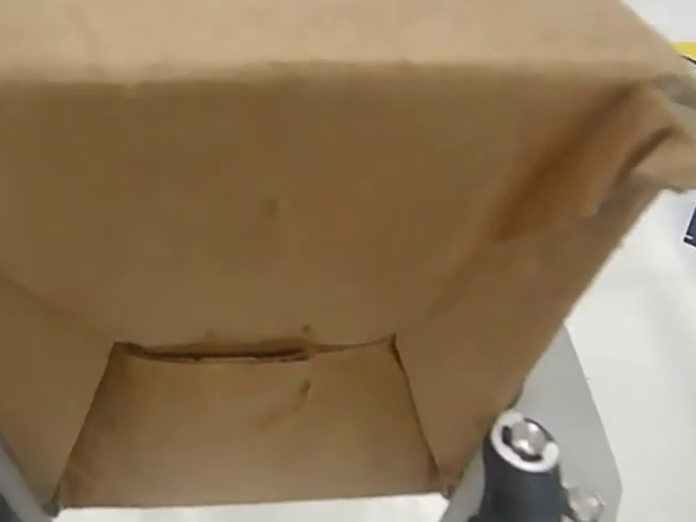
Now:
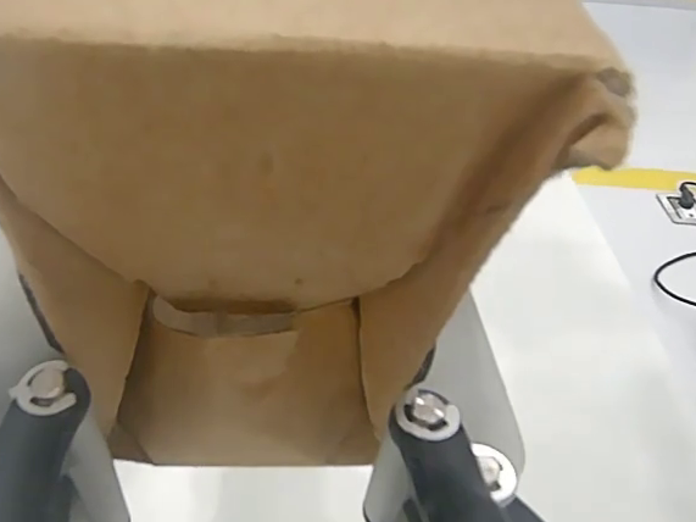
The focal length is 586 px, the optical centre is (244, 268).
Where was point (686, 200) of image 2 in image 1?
hidden
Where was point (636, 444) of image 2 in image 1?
[661, 358]
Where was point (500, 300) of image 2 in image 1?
hidden
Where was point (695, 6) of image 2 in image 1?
out of view
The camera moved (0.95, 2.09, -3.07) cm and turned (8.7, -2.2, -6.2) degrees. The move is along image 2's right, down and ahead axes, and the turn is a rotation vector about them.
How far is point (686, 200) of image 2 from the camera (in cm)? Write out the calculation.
Same point in image 1: hidden, so can't triangulate
Estimated depth ≈ 146.3 cm
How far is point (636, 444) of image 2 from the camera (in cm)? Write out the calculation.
Same point in image 1: (661, 358)
Lens distortion: too large to triangulate
Estimated depth ≈ 31.9 cm
